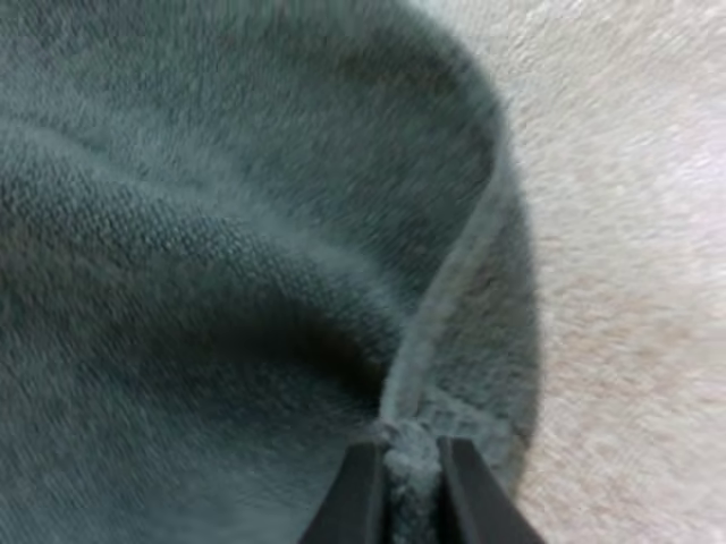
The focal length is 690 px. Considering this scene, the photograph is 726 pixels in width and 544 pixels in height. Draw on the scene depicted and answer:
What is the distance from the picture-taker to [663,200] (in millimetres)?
242

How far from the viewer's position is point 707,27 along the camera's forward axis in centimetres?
24.0

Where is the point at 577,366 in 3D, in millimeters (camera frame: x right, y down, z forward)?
(72, 29, 241)

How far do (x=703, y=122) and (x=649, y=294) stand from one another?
62 mm

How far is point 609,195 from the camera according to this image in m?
0.240

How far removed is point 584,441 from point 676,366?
4.2 centimetres

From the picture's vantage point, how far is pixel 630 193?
0.241 metres

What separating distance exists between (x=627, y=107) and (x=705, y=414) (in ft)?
0.365

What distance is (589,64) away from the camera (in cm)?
23.7

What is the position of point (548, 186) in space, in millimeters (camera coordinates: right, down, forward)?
(61, -33, 238)

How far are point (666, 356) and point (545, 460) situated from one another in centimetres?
5.6

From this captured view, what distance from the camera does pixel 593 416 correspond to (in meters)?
0.243

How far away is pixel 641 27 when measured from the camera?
23.8 cm

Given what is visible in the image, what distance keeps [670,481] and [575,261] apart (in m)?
0.085

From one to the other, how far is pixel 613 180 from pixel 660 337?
57 millimetres

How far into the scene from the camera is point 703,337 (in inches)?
9.66

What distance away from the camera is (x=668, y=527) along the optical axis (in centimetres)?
24.6

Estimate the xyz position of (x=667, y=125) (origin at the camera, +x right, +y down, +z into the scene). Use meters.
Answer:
(0.102, -0.054, 0.241)
